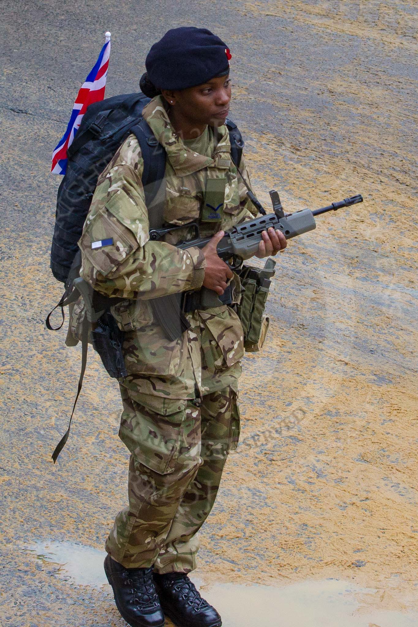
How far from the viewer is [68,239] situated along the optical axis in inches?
207

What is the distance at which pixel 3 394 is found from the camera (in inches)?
349

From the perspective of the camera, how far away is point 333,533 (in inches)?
295

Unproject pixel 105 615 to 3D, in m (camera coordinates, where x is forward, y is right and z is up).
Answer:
(6.02, -0.44, -1.28)

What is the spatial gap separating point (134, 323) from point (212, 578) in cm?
196

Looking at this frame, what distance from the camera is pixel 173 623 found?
19.4 feet

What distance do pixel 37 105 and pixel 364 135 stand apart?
3.67 meters

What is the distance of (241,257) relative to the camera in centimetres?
543

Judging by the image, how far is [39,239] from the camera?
1200 cm

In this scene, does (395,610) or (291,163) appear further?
(291,163)

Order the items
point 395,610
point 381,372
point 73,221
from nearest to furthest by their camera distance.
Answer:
point 73,221 → point 395,610 → point 381,372

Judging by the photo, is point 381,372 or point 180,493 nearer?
point 180,493

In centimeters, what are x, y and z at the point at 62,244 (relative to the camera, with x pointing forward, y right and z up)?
(532, -55, 26)

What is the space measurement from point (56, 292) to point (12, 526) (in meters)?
4.16

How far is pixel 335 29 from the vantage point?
1970 cm

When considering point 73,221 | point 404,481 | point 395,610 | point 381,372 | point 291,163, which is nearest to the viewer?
point 73,221

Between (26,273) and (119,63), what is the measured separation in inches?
280

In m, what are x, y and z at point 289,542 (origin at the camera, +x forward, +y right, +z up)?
(7.29, 0.41, -1.17)

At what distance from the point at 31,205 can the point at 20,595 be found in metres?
7.11

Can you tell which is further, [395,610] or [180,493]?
[395,610]

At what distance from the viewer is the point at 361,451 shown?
8.84 m

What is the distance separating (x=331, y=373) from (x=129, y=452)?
2.42 meters

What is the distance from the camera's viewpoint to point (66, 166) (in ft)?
18.4
